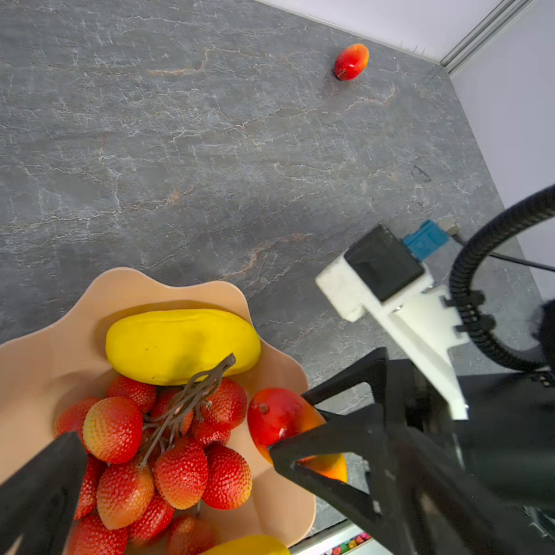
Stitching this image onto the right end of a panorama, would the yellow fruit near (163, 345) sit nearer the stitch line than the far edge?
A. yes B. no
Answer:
A.
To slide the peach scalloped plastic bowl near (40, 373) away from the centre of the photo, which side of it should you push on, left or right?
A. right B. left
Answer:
A.
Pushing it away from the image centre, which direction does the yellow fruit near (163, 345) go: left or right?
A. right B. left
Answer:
B.
